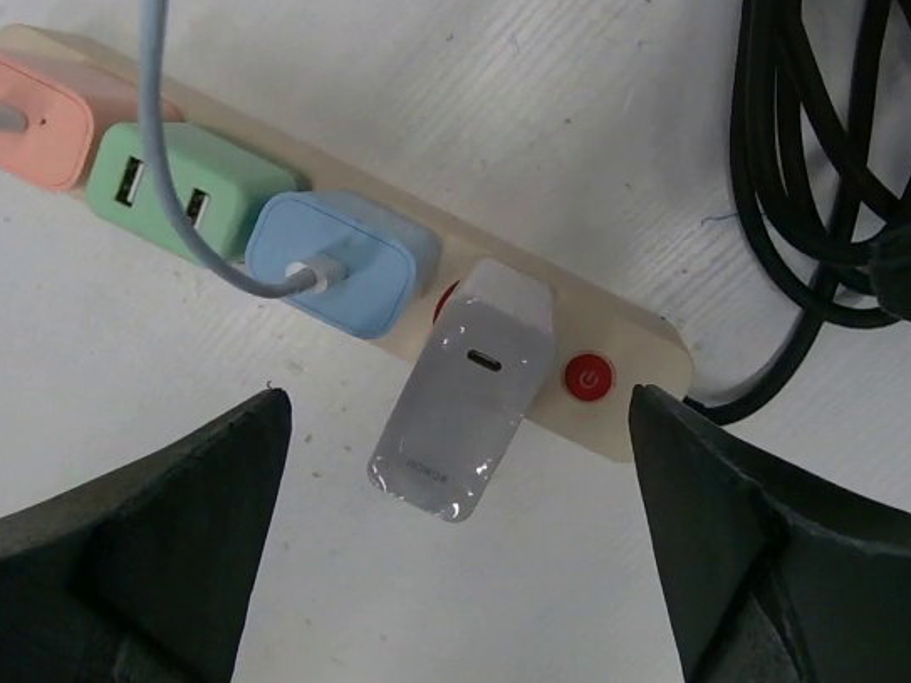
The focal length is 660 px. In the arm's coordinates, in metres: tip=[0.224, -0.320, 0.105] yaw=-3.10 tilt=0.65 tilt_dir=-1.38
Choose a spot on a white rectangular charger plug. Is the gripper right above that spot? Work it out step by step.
White rectangular charger plug: at (462, 406)
Where the gripper would land: (464, 385)
Error right in the image ~ 0.000 m
Error up in the image ~ -0.005 m
Image right, in the arm's axes = (cos(yaw), sin(yaw)) = (cos(-3.10), sin(-3.10)) = (-0.999, -0.042)
Image up, in the arm's axes = (-sin(yaw), cos(yaw)) = (0.042, -0.999)
Move = error right * image right + error up * image up = 0.000 * (-0.999, -0.042) + (-0.005) * (0.042, -0.999) = (0.000, 0.005) m
New position = tip + move = (0.224, -0.320) + (0.000, 0.005) = (0.224, -0.315) m
Length of the move = sqrt(0.000**2 + 0.005**2) = 0.005 m
Lined up (within 0.02 m)? 0.005 < 0.02, so yes
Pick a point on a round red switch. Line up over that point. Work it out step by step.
Round red switch: at (586, 376)
Where the gripper would land: (464, 385)
Error right in the image ~ 0.031 m
Error up in the image ~ -0.015 m
Image right, in the arm's axes = (cos(yaw), sin(yaw)) = (cos(-3.10), sin(-3.10)) = (-0.999, -0.042)
Image up, in the arm's axes = (-sin(yaw), cos(yaw)) = (0.042, -0.999)
Move = error right * image right + error up * image up = 0.031 * (-0.999, -0.042) + (-0.015) * (0.042, -0.999) = (-0.032, 0.014) m
New position = tip + move = (0.224, -0.320) + (-0.032, 0.014) = (0.192, -0.306) m
Length of the move = sqrt((-0.032)**2 + 0.014**2) = 0.035 m
Lined up before the move (within 0.02 m)? 0.035 >= 0.02, so no
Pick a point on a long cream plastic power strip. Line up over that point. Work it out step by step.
Long cream plastic power strip: at (646, 353)
Where the gripper would land: (464, 385)
Error right in the image ~ 0.050 m
Error up in the image ~ -0.008 m, ignoring height (the point only appears above the landing spot because of the viewpoint)
Image right, in the arm's axes = (cos(yaw), sin(yaw)) = (cos(-3.10), sin(-3.10)) = (-0.999, -0.042)
Image up, in the arm's axes = (-sin(yaw), cos(yaw)) = (0.042, -0.999)
Move = error right * image right + error up * image up = 0.050 * (-0.999, -0.042) + (-0.008) * (0.042, -0.999) = (-0.050, 0.006) m
New position = tip + move = (0.224, -0.320) + (-0.050, 0.006) = (0.174, -0.314) m
Length of the move = sqrt((-0.050)**2 + 0.006**2) = 0.050 m
Lined up before the move (within 0.02 m)? 0.050 >= 0.02, so no
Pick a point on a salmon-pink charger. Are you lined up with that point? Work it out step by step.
Salmon-pink charger: at (26, 113)
Where the gripper would land: (464, 385)
Error right in the image ~ -0.114 m
Error up in the image ~ 0.063 m
Image right, in the arm's axes = (cos(yaw), sin(yaw)) = (cos(-3.10), sin(-3.10)) = (-0.999, -0.042)
Image up, in the arm's axes = (-sin(yaw), cos(yaw)) = (0.042, -0.999)
Move = error right * image right + error up * image up = -0.114 * (-0.999, -0.042) + 0.063 * (0.042, -0.999) = (0.117, -0.058) m
New position = tip + move = (0.224, -0.320) + (0.117, -0.058) = (0.341, -0.378) m
Length of the move = sqrt(0.117**2 + (-0.058)**2) = 0.131 m
Lined up (within 0.02 m)? 0.131 >= 0.02, so no
